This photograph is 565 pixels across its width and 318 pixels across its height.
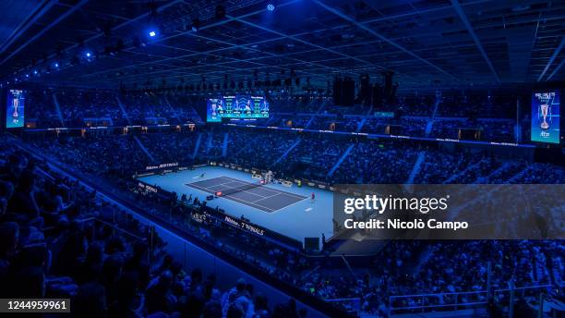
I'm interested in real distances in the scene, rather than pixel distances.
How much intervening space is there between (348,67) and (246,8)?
10.0 metres

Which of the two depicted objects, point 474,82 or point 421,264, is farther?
point 474,82

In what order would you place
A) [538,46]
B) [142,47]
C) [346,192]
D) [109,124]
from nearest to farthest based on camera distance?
[538,46], [142,47], [346,192], [109,124]

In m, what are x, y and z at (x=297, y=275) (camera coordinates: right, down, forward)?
(0.76, 5.79, 15.16)

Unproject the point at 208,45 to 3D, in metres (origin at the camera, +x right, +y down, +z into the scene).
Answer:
(-2.95, -4.50, 12.16)

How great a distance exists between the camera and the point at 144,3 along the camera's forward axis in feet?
25.8

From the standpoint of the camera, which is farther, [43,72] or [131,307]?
[43,72]

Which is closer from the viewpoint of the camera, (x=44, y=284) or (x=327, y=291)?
(x=44, y=284)

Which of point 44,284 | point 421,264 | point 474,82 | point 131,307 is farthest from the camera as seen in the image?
point 474,82

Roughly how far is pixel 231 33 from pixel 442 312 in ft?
34.2

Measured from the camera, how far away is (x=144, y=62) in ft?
54.5

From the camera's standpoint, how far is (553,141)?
50.7 feet

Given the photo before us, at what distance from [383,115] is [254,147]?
19.7 m

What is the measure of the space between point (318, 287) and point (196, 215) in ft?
40.5

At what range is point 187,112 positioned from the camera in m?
55.8

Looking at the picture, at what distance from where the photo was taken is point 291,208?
25844mm

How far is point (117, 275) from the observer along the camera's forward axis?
10.7ft

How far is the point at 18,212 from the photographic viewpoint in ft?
15.4

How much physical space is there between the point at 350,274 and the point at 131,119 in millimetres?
43662

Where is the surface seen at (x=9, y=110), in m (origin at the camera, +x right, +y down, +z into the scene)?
(-24.42, -4.34, 27.38)

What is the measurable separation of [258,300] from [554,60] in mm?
15974

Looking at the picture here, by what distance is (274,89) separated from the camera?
78.4 ft

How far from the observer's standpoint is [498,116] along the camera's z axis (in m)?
30.9
